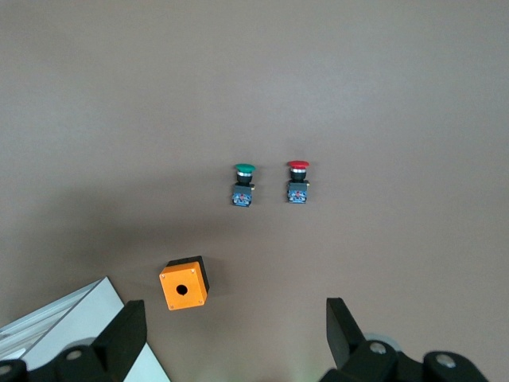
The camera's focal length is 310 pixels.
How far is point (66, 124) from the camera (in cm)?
59.7
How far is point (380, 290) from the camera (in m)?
0.65
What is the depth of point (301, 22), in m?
0.55
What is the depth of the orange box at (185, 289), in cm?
62.0
